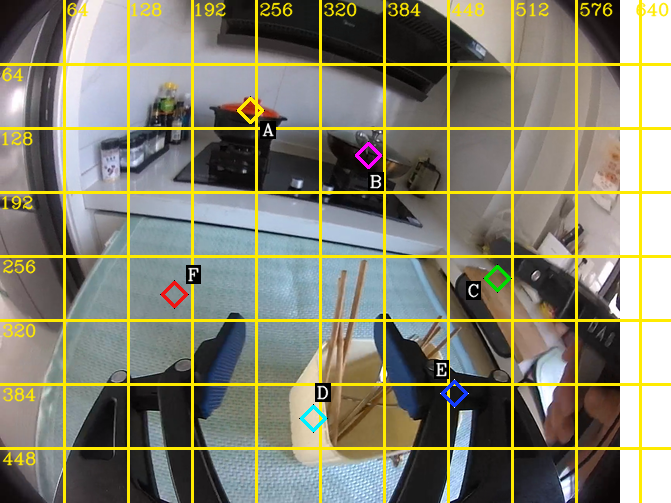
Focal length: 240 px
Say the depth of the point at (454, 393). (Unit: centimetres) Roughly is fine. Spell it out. six centimetres
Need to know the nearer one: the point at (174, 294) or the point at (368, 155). the point at (174, 294)
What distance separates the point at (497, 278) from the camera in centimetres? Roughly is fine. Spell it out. fifty-eight centimetres
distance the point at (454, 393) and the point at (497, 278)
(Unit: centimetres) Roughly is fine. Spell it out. seventy-five centimetres
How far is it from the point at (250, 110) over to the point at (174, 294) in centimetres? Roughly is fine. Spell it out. fifty-four centimetres
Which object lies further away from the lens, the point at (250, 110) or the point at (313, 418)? the point at (250, 110)
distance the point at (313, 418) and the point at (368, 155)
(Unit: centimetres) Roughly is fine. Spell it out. sixty-six centimetres
